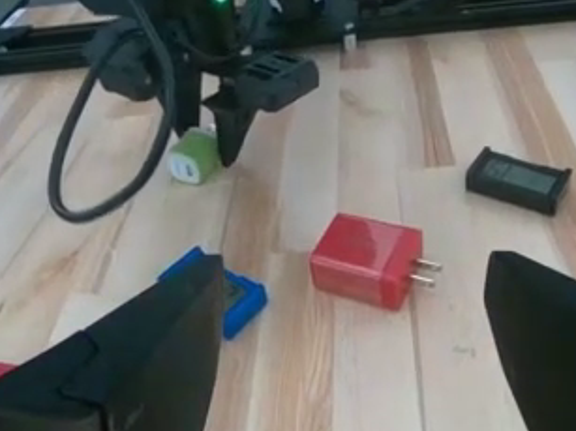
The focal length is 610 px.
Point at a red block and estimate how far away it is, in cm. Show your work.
Pixel: (364, 255)
Edge pixels: (317, 245), (413, 272)
Size in the image = sqrt((413 - 317)^2 + (272 - 245)^2) = 100 px
Physical size: about 6.0 cm
Distance = focal length * physical size / size in the image = 610 * 6.0 / 100 = 36.6 cm
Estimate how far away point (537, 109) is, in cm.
50.7
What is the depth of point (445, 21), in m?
0.630
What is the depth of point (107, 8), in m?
0.341
